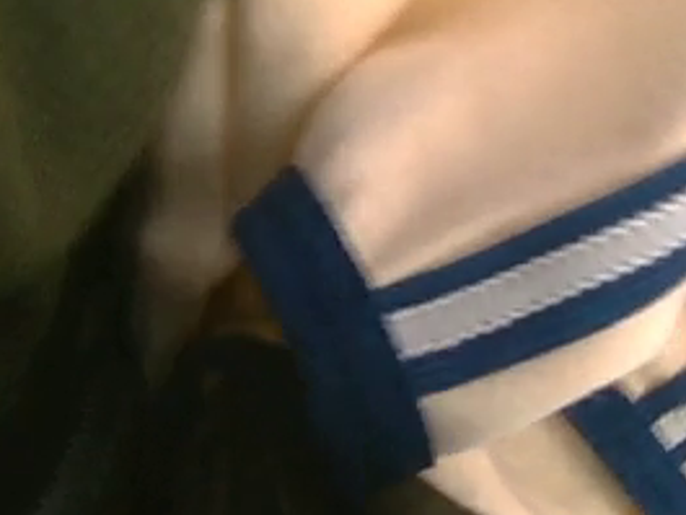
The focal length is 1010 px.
| camera-to-point at 66,190 distance | 8 centimeters. |
| estimated depth of the point at 516,319 | 9 centimeters. |
| the point at 456,234 distance to camera | 9 centimeters. |
| the point at 392,11 distance from lens | 9 centimeters. |
| the point at 669,226 depth (from camera) | 10 centimeters. |
| the point at 239,34 distance to camera | 9 centimeters. |
